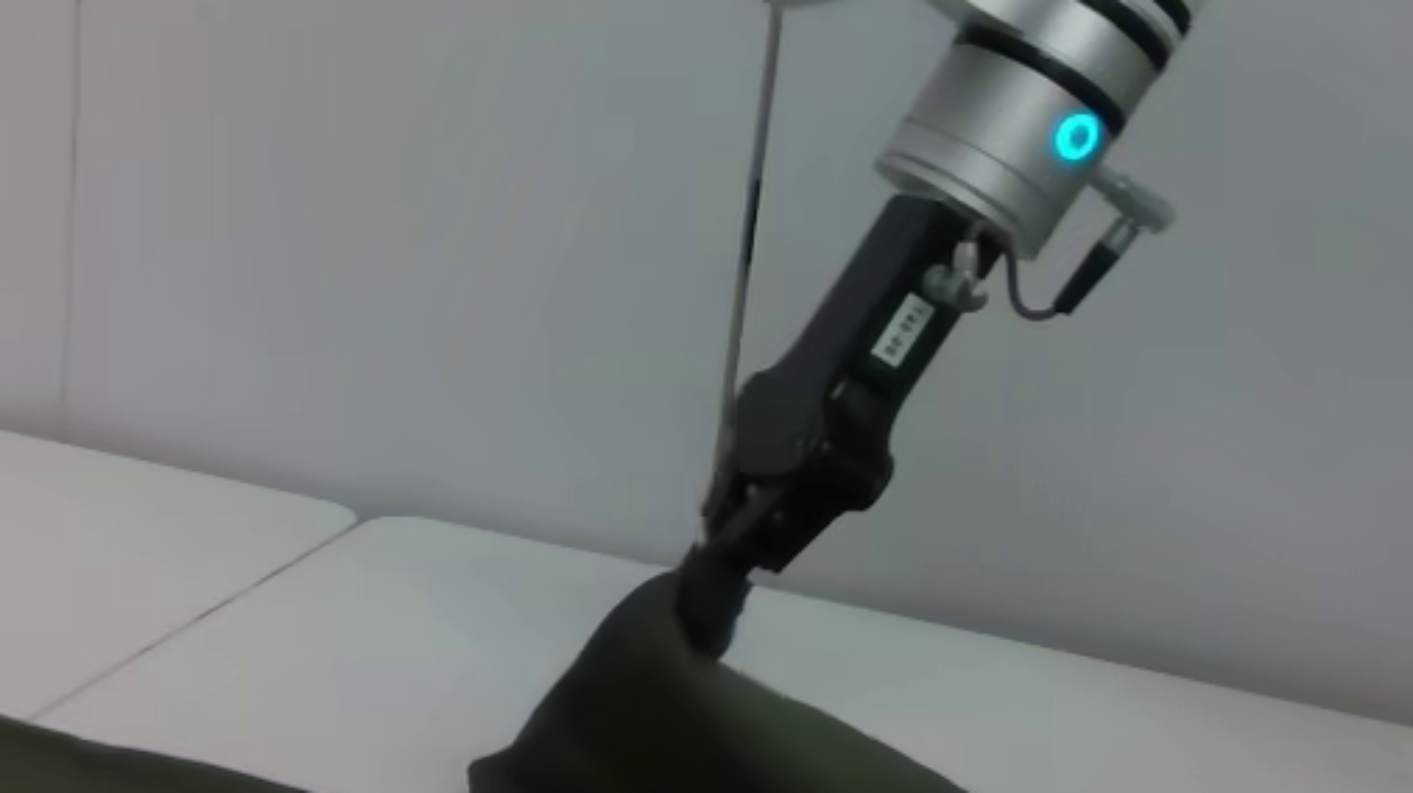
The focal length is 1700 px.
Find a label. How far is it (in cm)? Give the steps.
Position in the image: (914, 316)
Edge pixels: (883, 362), (923, 301)
Size in pixels = sqrt((923 - 883)^2 + (362 - 301)^2) = 73 px
True size: about 2.2 cm
Distance = focal length * true size / size in pixels = 1700 * 2.2 / 73 = 51.2 cm
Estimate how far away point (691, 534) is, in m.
0.874
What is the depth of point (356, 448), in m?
0.925
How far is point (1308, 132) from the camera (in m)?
0.757
